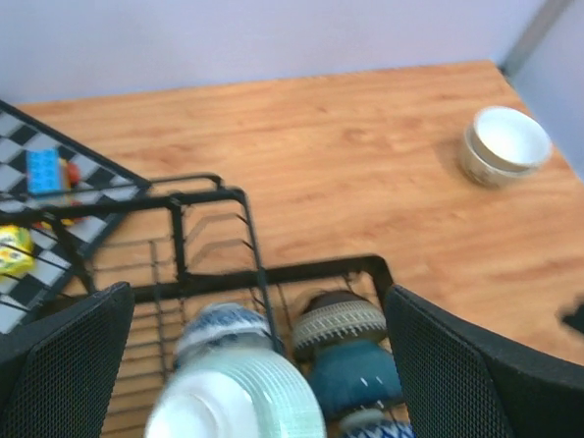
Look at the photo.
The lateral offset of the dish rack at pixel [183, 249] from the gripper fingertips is 2.9 inches to the left.
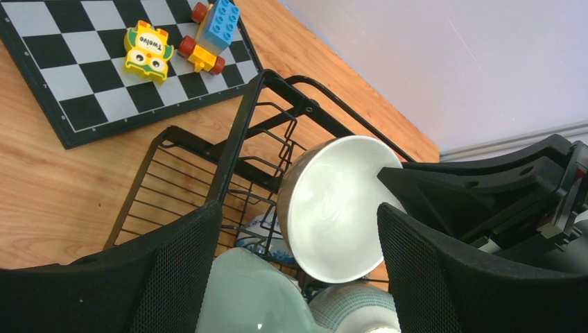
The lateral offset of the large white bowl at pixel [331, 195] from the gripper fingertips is 1.1 inches to the right.
